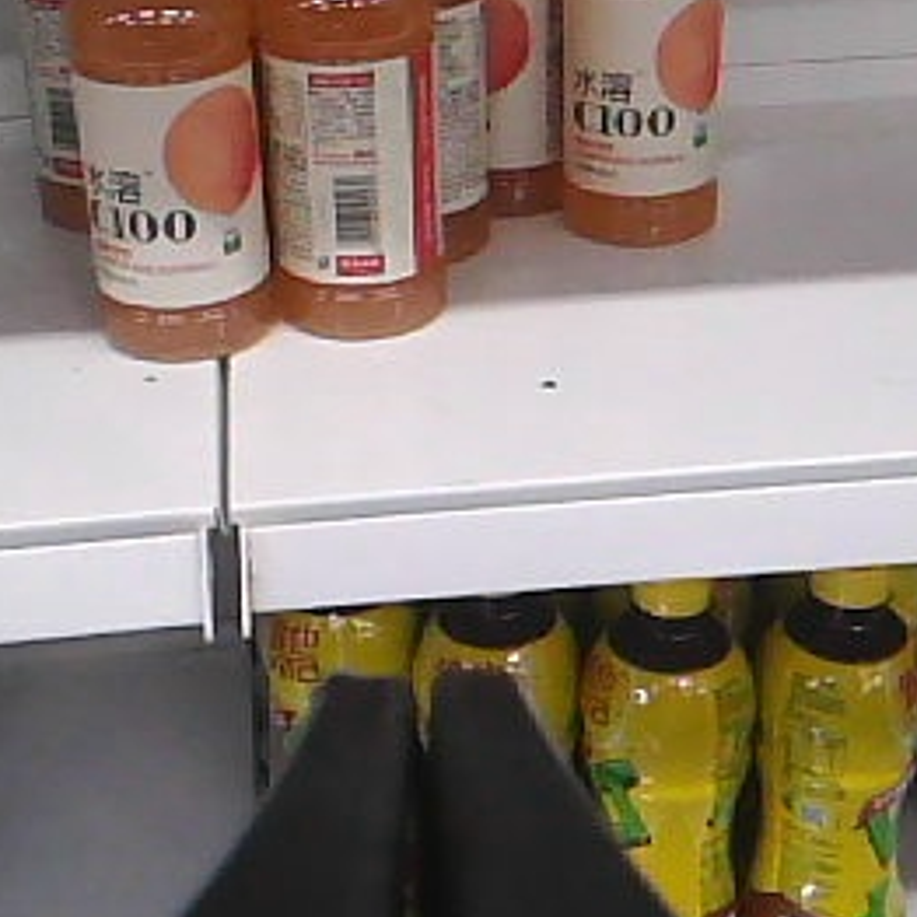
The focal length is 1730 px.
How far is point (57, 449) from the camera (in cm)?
56.7
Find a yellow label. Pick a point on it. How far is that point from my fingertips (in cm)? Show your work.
Where the fingertips would meet: at (421, 802), depth ≈ 12.0 cm
Yellow label: at (838, 722), depth ≈ 66.4 cm
Forward = object depth - fingertip depth = 66.4 - 12.0 = 54.4 cm
Right of the fingertips ≈ 16.0 cm
Down from the fingertips ≈ 10.5 cm
Straight-line distance = sqrt(forward^2 + right^2 + down^2) = sqrt(54.4^2 + 16.0^2 + 10.5^2) = 57.7 cm
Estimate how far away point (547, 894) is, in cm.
8.7
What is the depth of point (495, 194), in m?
0.725
